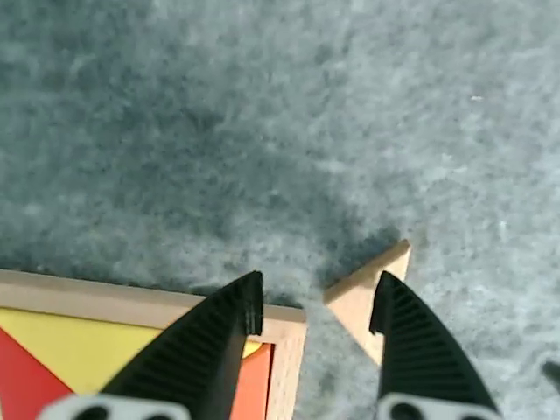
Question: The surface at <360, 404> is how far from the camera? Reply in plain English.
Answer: The camera is 15.6 cm from the surface at <360, 404>.

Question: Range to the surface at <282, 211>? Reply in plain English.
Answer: Roughly 13.3 cm.

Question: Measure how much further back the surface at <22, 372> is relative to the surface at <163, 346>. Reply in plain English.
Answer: About 5.8 cm.

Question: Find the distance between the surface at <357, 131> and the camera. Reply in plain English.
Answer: That's 12.4 cm.

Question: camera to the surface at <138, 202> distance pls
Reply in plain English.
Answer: Maybe 13.5 cm.

